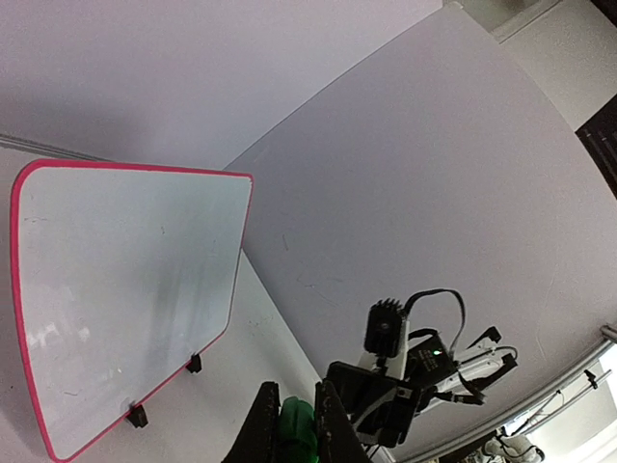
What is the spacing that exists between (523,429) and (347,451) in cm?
288.5

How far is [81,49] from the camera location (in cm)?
39.3

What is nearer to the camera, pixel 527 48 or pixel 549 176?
pixel 549 176

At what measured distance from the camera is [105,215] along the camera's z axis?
0.816 feet

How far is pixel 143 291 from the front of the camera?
0.326 meters

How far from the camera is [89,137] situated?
554mm

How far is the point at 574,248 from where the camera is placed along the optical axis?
2.118ft

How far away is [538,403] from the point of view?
62.6 centimetres

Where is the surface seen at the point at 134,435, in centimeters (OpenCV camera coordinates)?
(-21.4, 27.1, 32.7)

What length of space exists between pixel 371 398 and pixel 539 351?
2.336ft

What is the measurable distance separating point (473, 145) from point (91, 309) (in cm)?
87.2

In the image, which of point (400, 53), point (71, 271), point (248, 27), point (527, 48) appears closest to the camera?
point (71, 271)

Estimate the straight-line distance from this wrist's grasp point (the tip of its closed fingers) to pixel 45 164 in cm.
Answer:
21.7

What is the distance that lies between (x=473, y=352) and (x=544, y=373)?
1.285 feet

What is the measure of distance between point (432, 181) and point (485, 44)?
0.462 metres

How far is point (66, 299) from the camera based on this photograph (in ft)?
0.718

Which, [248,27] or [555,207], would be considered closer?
[248,27]

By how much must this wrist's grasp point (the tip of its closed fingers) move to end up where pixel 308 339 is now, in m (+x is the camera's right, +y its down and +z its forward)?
(0.024, 0.263, 0.785)

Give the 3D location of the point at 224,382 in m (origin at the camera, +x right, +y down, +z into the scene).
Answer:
(-0.137, 0.282, 0.535)

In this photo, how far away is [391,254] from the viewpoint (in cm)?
82.2

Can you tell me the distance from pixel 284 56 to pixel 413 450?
1098 mm

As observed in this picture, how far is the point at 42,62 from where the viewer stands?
36.0 cm

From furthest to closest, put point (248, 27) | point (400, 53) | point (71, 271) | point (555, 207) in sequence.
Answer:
point (400, 53) → point (555, 207) → point (248, 27) → point (71, 271)

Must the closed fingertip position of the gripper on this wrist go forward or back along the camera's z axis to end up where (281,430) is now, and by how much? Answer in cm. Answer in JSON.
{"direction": "back", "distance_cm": 2.0}

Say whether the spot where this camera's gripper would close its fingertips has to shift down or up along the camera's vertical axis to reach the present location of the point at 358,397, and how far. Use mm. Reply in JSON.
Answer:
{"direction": "down", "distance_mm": 111}

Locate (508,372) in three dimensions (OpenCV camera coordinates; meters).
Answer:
(0.364, 0.257, 0.456)

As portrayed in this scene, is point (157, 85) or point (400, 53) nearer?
point (157, 85)
